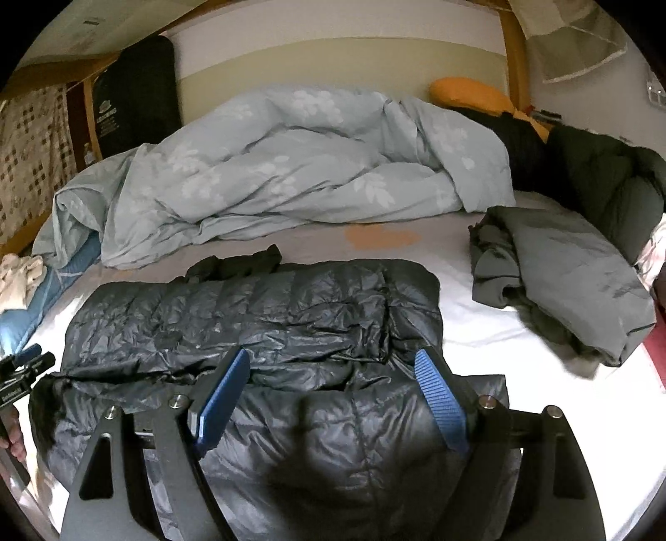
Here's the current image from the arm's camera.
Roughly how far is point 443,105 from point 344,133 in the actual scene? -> 466 mm
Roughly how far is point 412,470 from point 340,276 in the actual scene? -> 192 mm
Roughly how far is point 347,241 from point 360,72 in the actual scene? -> 780 mm
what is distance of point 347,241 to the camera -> 442 mm
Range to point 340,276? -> 262 mm
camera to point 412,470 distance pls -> 119 mm
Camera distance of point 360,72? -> 726 mm
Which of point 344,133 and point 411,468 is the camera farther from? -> point 344,133
